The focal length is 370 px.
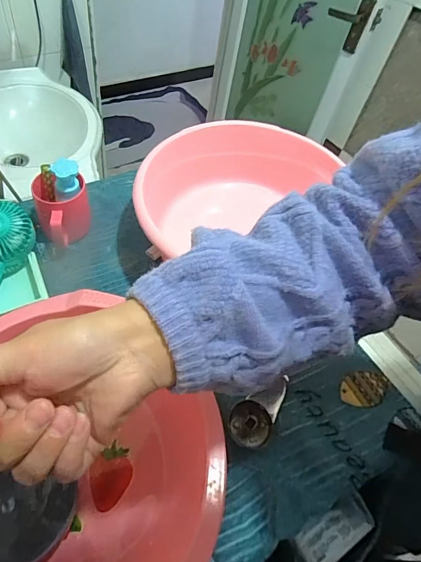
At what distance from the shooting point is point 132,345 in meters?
0.220

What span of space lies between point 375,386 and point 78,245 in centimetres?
47.1

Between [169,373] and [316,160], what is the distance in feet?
1.745

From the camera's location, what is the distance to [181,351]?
0.225 meters

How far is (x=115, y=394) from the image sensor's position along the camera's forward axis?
0.214m

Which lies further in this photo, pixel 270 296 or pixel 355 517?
pixel 355 517

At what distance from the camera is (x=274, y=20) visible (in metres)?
1.183

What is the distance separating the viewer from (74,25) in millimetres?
1040

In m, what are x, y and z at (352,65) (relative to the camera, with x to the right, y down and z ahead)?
(0.421, -0.647, 1.083)

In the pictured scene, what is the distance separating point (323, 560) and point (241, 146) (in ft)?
1.931

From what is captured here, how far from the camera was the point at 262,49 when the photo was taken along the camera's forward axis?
1289 mm

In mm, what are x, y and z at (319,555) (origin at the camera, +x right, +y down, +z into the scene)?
(124, 324, 533)

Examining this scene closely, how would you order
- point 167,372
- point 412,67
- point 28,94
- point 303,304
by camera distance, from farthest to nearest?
point 412,67
point 28,94
point 303,304
point 167,372

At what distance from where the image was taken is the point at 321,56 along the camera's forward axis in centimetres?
119.1

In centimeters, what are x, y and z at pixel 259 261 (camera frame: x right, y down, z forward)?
(3.0, -1.5, 25.1)

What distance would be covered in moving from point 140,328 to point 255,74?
1.457 metres

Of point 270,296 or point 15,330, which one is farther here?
point 15,330

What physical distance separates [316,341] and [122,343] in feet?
0.420

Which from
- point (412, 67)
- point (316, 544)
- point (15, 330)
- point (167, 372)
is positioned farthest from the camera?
point (412, 67)

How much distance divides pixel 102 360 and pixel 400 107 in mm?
1279

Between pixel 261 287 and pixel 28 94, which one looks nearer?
pixel 261 287

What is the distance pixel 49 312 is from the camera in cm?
40.3

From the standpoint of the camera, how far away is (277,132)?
2.057 feet
